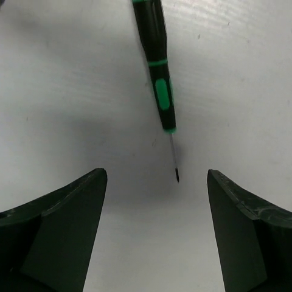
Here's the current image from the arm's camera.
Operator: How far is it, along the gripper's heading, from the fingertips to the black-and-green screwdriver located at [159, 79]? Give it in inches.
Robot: about 1.9 inches
